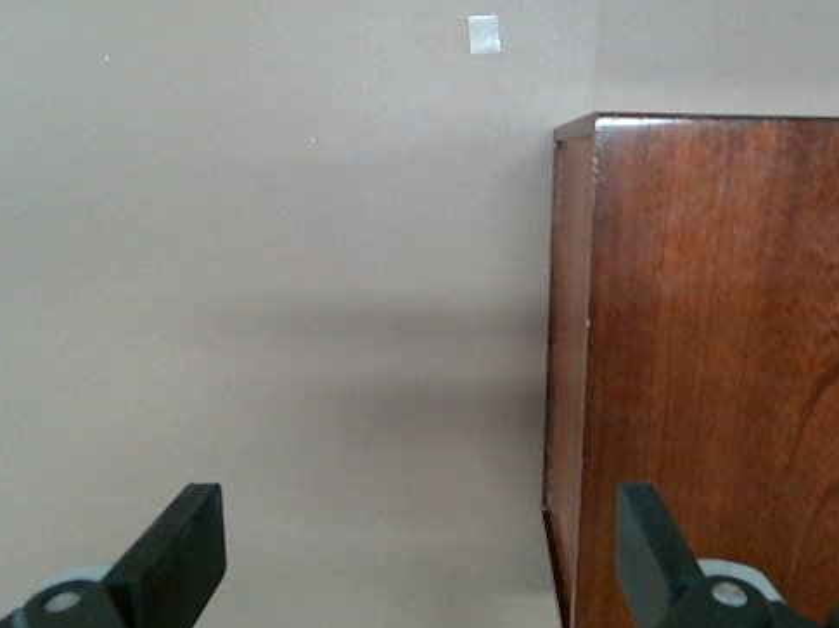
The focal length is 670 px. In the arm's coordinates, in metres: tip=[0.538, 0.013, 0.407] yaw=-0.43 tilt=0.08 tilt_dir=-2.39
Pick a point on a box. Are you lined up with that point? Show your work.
Box: pixel (768, 350)
Where the gripper would land: (465, 248)
Offset right in the image ≈ 0.171 m
Offset up in the image ≈ -0.027 m
Image right, in the arm's axes = (cos(yaw), sin(yaw)) = (cos(-0.43), sin(-0.43)) = (0.909, -0.417)
Image up, in the arm's axes = (-sin(yaw), cos(yaw)) = (0.417, 0.909)
Move = offset right × image right + offset up × image up = 0.171 × (0.909, -0.417) + (-0.027) × (0.417, 0.909) = (0.144, -0.096) m
Goal = tip + move = (0.538, 0.013) + (0.144, -0.096) = (0.682, -0.083) m
Distance to move = √(0.144² + (-0.096)²) = 0.173 m
Lined up (within 0.02 m)? 0.173 ≥ 0.02, so no
